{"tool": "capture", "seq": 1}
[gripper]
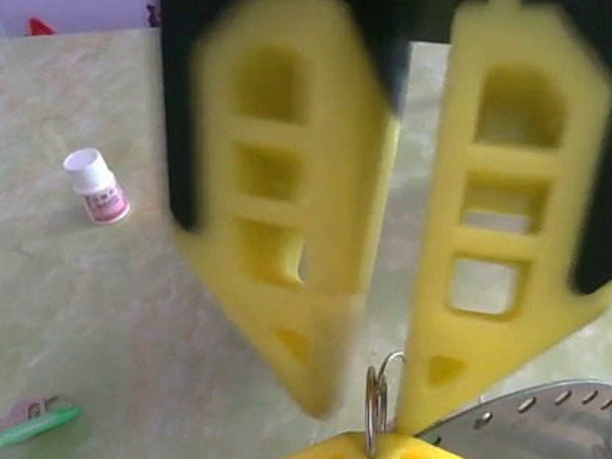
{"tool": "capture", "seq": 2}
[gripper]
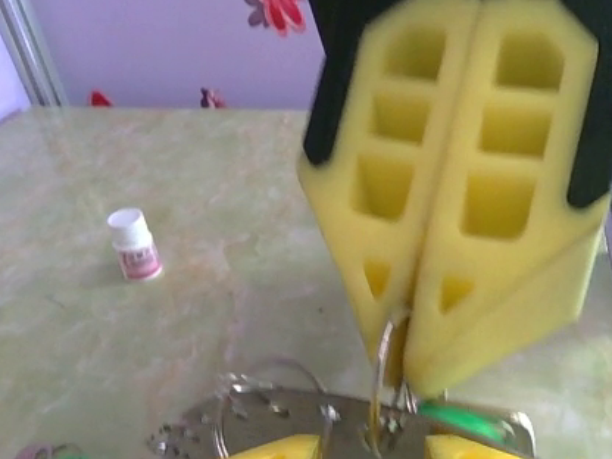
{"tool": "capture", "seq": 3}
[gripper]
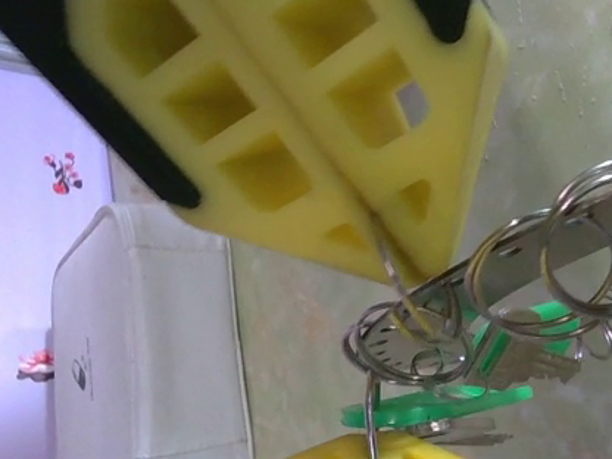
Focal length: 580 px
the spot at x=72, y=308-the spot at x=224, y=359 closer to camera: spot at x=224, y=359
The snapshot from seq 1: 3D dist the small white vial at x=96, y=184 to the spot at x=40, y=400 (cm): 15.3
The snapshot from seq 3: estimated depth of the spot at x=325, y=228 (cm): 8.3
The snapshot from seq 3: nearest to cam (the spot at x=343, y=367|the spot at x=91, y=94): spot at x=91, y=94
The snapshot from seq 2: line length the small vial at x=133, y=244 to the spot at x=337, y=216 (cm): 36.6
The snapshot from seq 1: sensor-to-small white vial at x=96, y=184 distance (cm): 42.1
